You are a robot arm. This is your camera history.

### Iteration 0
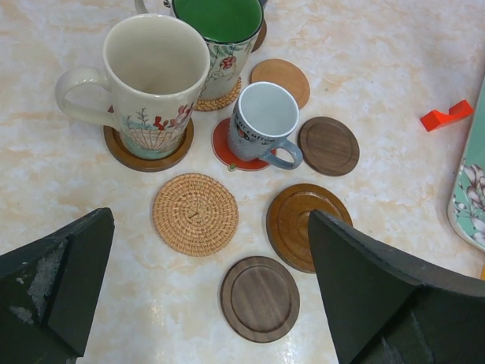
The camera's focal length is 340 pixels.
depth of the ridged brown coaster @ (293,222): 41 cm.

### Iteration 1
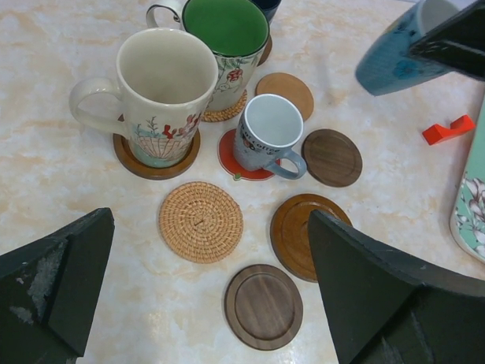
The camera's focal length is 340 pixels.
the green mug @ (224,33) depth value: 43 cm.
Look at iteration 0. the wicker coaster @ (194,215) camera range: 39 cm.
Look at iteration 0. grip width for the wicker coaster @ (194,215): 10 cm.
